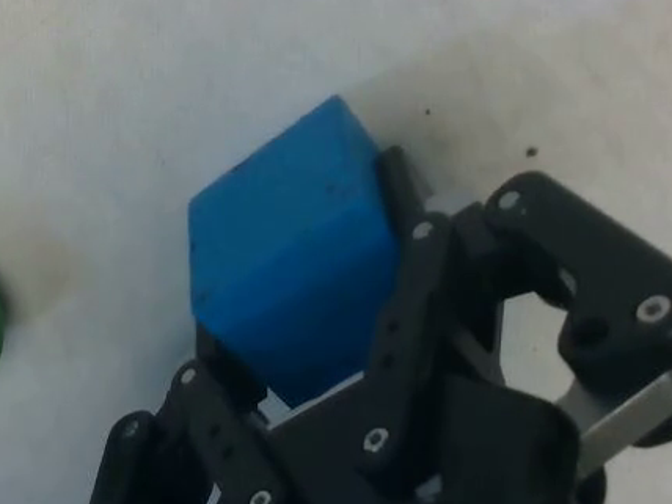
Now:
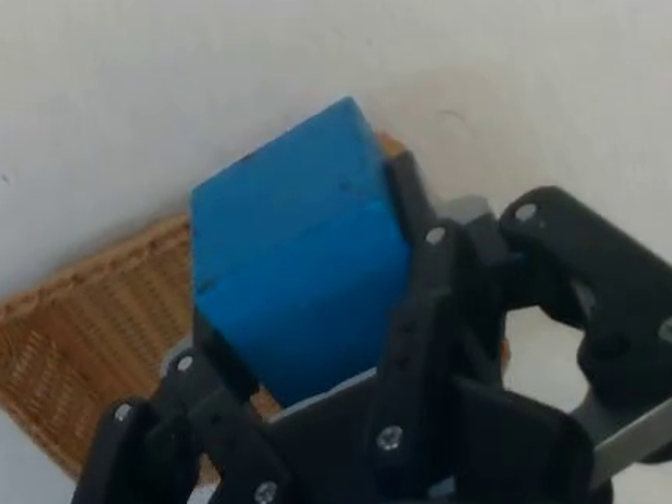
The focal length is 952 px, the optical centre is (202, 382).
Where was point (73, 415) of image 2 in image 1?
out of view
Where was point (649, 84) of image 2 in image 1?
out of view
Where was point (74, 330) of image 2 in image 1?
out of view
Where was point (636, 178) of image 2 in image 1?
out of view
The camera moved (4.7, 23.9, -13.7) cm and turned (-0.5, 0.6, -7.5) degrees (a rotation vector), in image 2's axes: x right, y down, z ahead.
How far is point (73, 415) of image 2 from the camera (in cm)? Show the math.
Match in image 1: out of view, so can't triangulate
Depth by eye ≈ 64.5 cm
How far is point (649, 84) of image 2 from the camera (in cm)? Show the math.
Match in image 1: out of view, so can't triangulate
Depth by eye ≈ 50.0 cm
